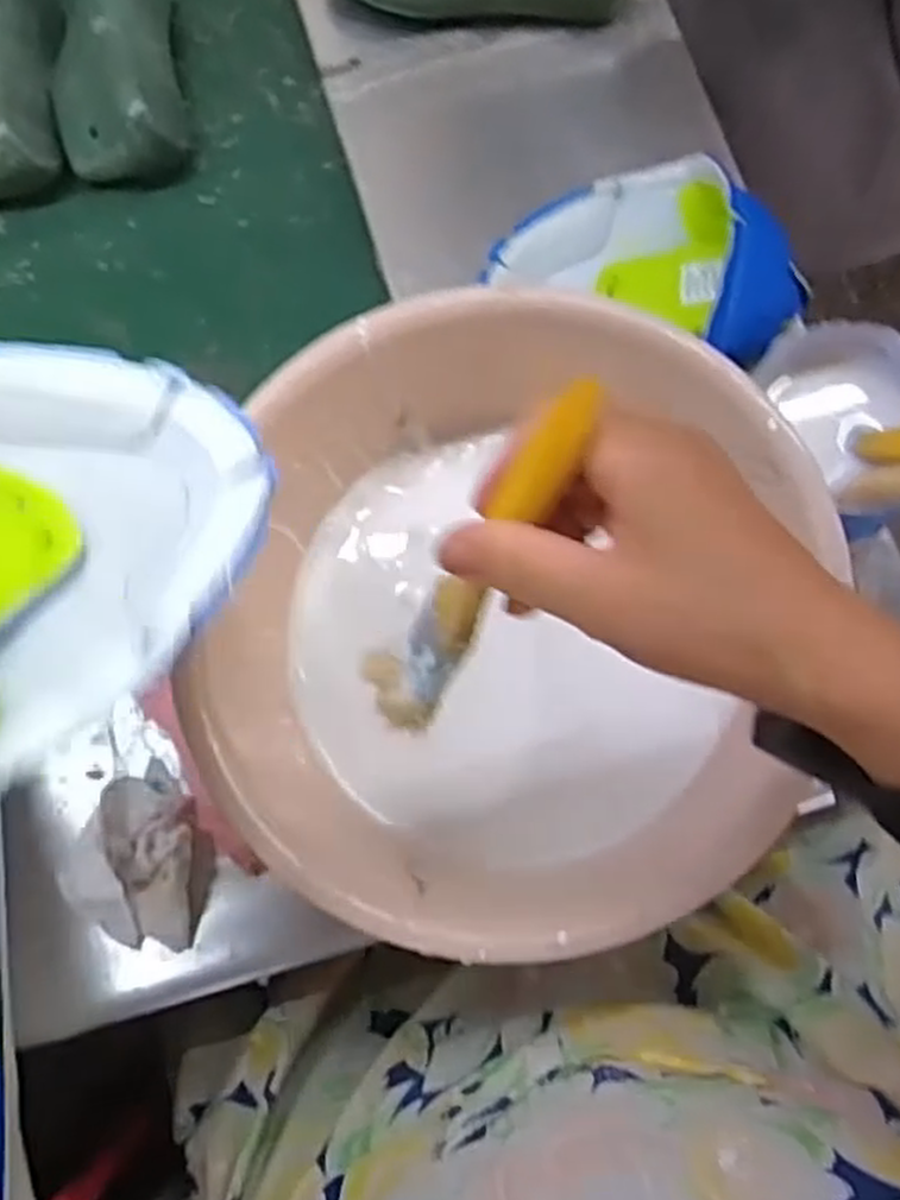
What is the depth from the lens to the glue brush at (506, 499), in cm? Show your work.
Edges: (589, 380), (384, 719)
True span across the line of sight ≈ 13.4 cm
Apparent span = √((589 − 384)² + (719 − 380)²) = 396 px
Focal length ≈ 920 px
Distance from the camera = focal length × true span / apparent span = 920 × 13.4 / 396 = 31.1 cm
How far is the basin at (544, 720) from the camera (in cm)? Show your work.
Edges: (237, 585), (851, 581)
True span across the line of sight ≈ 31.2 cm
Apparent span = √((851 − 237)² + (585 − 581)²) = 614 px
Distance from the camera = focal length × true span / apparent span = 920 × 31.2 / 614 = 46.7 cm
